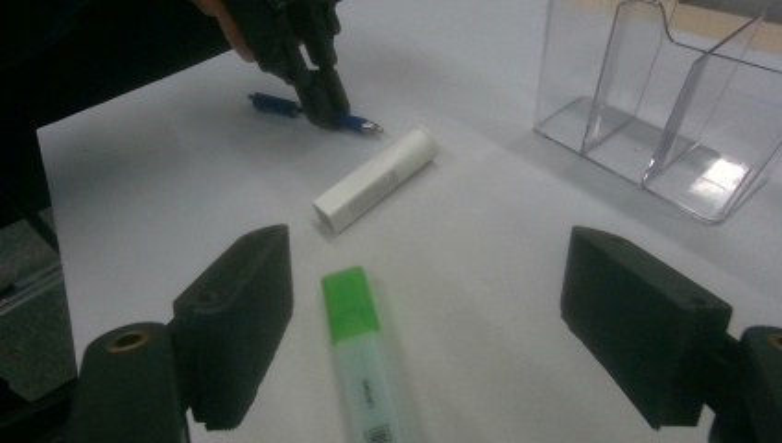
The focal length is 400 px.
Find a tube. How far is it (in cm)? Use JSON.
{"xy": [373, 192], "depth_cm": 25.1}
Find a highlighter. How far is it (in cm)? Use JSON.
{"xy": [364, 368], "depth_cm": 17.7}
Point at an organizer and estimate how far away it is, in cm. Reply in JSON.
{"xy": [664, 102], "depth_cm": 19.7}
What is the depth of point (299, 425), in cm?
18.0
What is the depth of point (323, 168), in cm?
29.4
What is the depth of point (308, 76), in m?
0.289
